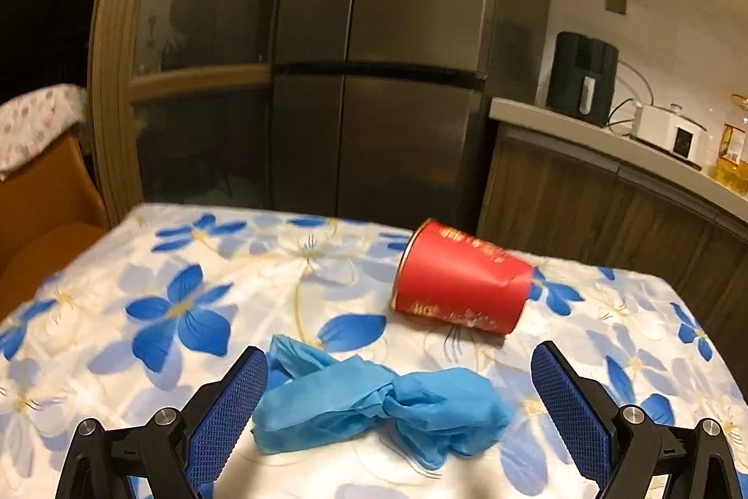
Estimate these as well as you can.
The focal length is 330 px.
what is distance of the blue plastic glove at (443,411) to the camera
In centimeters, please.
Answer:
Somewhere near 11.9 centimeters.
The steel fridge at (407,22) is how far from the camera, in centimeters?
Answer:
It's 60.3 centimeters away.
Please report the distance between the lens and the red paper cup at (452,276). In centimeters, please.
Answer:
It's about 20.1 centimeters away.
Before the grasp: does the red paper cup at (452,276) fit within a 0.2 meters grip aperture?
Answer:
Yes.
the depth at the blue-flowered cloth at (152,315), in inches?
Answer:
Its depth is about 7.2 inches.
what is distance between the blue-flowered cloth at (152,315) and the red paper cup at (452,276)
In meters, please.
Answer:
The distance is about 0.215 meters.
